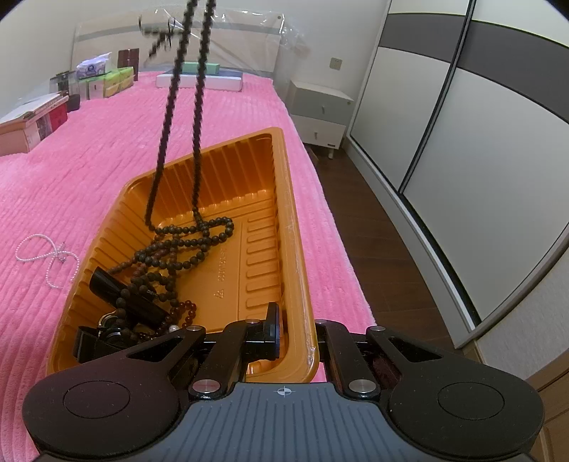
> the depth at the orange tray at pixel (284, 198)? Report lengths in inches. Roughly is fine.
6
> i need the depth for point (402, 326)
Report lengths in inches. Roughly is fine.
36
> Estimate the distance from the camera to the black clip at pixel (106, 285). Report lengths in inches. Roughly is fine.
7
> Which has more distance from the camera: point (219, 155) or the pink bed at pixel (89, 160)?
pink bed at pixel (89, 160)
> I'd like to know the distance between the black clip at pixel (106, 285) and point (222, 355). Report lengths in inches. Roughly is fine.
6
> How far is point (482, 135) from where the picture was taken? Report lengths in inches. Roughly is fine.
31
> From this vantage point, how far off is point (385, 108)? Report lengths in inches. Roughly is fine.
57
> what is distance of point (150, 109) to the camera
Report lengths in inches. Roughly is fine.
25
